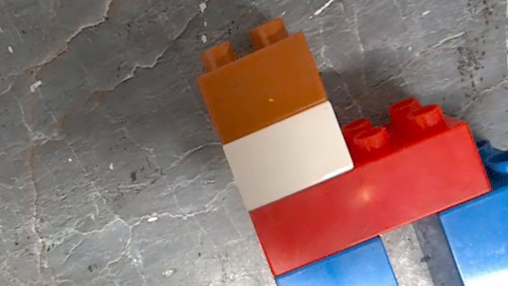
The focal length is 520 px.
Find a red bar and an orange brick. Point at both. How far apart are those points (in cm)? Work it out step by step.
Red bar: pixel (421, 170), depth ~ 13.9 cm
Orange brick: pixel (257, 87), depth ~ 14.0 cm
Offset in the image plane ~ 4.9 cm
Depth offset = 14.0 - 13.9 = 0.1 cm
Total distance = sqrt(offset in the image plane**2 + depth offset**2) = sqrt(4.9**2 + 0.1**2) = 4.9 cm
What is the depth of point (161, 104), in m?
0.173
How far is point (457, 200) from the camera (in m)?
0.139
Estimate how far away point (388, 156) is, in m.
0.139
